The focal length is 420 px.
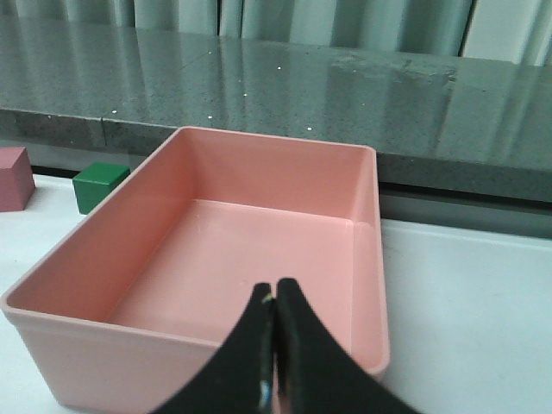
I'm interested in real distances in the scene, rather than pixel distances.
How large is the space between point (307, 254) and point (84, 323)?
10.65 inches

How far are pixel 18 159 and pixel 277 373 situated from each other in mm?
535

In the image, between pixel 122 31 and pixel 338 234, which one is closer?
pixel 338 234

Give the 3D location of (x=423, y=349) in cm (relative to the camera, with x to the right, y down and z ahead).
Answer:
(13.3, 13.5, 37.8)

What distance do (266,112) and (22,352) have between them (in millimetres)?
408

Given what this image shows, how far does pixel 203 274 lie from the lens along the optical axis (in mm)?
440

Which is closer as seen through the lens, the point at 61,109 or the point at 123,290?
the point at 123,290

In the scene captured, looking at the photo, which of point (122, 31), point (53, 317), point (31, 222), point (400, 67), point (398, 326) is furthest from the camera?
point (122, 31)

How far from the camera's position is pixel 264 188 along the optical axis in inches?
21.45

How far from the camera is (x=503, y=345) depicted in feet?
1.266

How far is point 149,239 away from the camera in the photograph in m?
0.452

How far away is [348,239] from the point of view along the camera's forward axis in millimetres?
508

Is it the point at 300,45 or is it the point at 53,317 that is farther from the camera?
the point at 300,45

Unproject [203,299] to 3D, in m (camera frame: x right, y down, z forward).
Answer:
(-0.067, 0.099, 0.410)

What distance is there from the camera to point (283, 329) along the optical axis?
8.9 cm

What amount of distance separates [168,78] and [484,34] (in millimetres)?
750

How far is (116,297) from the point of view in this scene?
1.298ft

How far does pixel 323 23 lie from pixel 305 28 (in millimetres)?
55

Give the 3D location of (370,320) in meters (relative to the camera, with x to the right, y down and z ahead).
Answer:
(0.069, 0.088, 0.304)

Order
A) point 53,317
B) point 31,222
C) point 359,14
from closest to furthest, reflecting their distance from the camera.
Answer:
point 53,317
point 31,222
point 359,14

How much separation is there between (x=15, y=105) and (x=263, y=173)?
342mm

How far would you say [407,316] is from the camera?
1.348 feet

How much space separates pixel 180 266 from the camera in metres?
0.449
